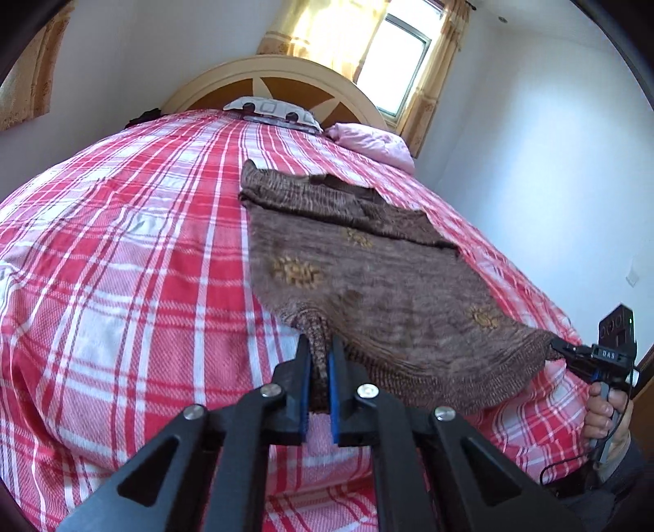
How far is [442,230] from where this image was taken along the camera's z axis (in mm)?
644

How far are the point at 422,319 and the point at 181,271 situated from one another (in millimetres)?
259

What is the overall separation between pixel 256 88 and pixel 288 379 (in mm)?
1932

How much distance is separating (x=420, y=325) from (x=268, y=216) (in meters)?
0.244

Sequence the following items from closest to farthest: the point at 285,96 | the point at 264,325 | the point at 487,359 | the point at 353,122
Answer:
the point at 264,325 → the point at 487,359 → the point at 285,96 → the point at 353,122

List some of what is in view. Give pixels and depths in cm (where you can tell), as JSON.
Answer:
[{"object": "plaid bedspread", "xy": [123, 246], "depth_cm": 19.8}, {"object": "wooden headboard", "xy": [245, 78], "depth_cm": 128.9}, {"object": "small brown knitted sweater", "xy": [380, 266], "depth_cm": 33.1}, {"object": "pink pillow", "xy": [374, 141], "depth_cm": 141.0}, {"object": "patterned pillow", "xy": [272, 109], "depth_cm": 124.3}, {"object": "white wall", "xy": [552, 164]}]

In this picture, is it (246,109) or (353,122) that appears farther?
(353,122)

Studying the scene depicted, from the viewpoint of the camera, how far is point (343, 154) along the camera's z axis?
1.083 metres

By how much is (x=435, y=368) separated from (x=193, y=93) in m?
2.037

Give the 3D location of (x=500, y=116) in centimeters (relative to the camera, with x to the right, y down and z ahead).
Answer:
(161.7, -144.4, 142.6)

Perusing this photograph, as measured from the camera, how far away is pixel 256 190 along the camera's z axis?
36.0 centimetres

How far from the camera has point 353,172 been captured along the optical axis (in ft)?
2.687

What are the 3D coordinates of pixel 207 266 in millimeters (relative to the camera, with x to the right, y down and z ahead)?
(-108, -11, 224)

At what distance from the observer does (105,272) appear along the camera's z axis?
6.53 inches

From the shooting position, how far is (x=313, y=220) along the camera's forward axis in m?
0.375

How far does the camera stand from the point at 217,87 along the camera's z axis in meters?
1.281

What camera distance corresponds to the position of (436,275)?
36.3 centimetres

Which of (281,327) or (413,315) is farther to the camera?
(413,315)
